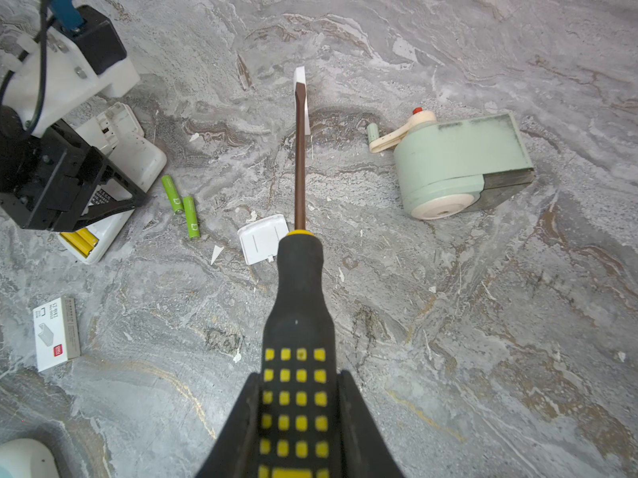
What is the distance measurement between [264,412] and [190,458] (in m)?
0.22

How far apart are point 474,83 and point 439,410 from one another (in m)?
0.30

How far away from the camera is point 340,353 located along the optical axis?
0.24 meters

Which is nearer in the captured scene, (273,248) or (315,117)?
(273,248)

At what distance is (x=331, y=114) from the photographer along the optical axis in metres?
0.29

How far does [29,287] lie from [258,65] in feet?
1.12

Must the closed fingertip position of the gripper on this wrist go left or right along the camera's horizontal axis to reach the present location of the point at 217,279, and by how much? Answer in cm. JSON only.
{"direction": "left", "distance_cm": 9.0}

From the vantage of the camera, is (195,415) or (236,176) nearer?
(195,415)

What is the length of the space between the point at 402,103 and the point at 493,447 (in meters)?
0.30

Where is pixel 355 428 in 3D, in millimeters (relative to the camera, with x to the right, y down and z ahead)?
(8, 39, 61)

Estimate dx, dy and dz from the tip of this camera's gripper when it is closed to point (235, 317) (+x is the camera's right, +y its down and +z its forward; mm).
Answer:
(-70, 20, 151)

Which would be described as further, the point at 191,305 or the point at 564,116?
the point at 564,116

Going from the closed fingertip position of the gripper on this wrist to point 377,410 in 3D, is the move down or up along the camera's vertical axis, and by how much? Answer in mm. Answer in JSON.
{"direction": "down", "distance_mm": 83}

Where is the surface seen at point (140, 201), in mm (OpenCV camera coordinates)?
(-184, -36, 261)

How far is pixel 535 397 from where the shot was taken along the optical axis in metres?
0.23

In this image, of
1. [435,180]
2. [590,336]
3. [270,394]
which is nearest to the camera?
[270,394]

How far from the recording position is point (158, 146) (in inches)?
11.49

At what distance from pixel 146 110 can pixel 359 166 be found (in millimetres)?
261

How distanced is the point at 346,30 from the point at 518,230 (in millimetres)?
274

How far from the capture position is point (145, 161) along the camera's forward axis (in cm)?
26.8

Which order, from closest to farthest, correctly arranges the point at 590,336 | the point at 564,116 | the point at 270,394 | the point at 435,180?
the point at 270,394 < the point at 435,180 < the point at 590,336 < the point at 564,116

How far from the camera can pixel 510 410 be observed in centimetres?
22.4

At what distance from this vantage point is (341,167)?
10.88 inches

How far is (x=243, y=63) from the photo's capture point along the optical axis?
12.30 inches

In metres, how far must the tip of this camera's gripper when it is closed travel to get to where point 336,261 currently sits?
0.17

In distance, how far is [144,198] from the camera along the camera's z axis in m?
0.26

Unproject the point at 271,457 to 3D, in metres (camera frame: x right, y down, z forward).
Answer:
(-0.011, 0.046, 0.060)
